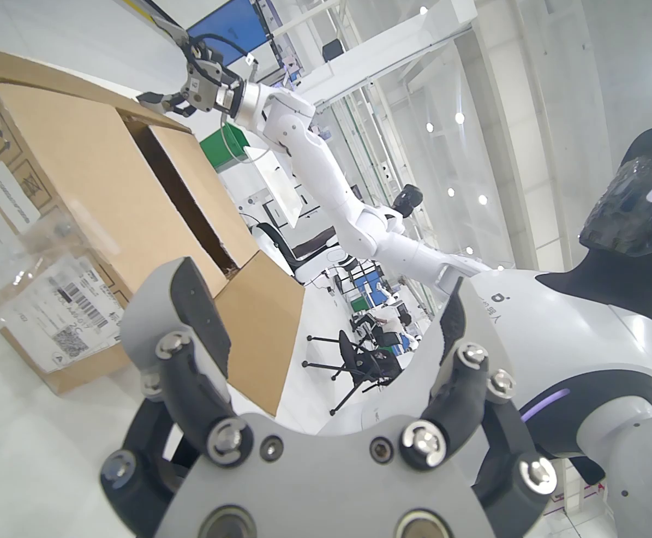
Along the camera's viewing axis, the box at column 51, row 196 is 18.0 centimetres out.
The z-distance from the camera to the point at column 200, row 61 is 36.7 centimetres.
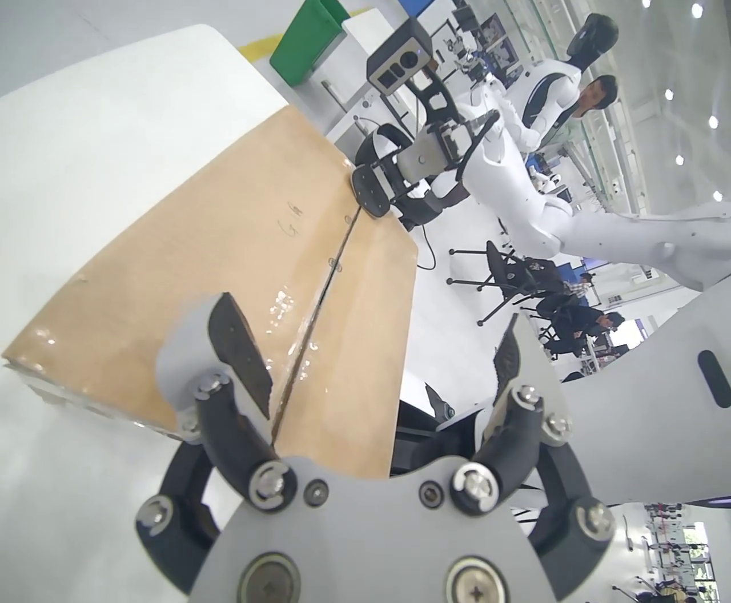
Along the camera's viewing axis, the point at column 458, row 356 is 219.1 centimetres out.
The z-distance from the camera to the box at column 228, row 240 is 17.9 centimetres.
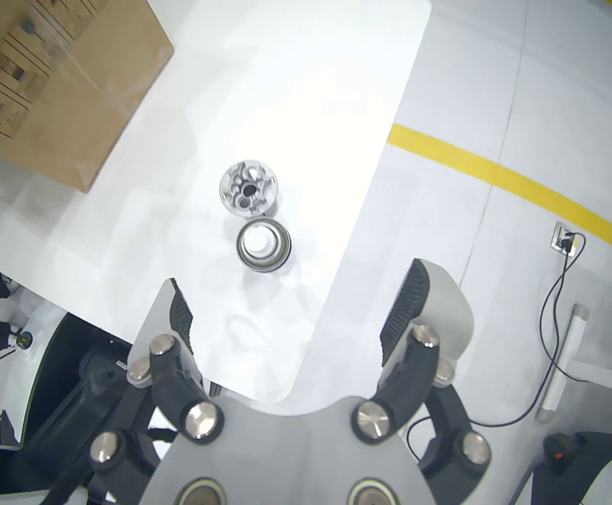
Along the camera's viewing axis, the round metal fitting at column 249, row 187 is 23.2 centimetres out.
The z-distance from the camera to the point at column 434, row 186 is 92.8 centimetres.
